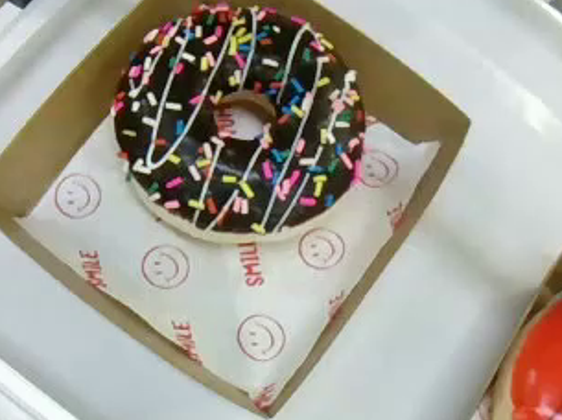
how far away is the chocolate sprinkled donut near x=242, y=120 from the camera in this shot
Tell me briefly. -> Roughly 24.5 cm from the viewpoint.
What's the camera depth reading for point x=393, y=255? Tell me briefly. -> Approximately 23.7 cm.
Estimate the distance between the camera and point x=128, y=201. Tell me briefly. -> Roughly 25.0 cm from the viewpoint.
